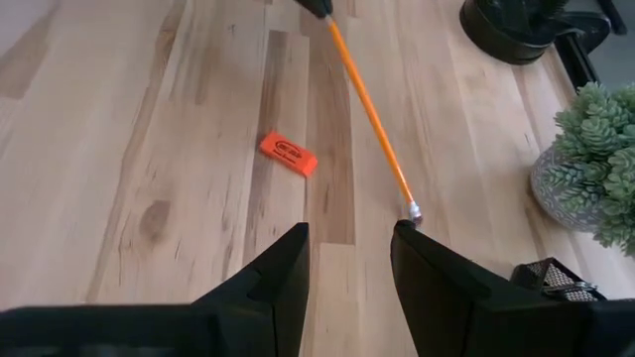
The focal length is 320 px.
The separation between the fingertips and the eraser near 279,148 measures 17.6 cm.
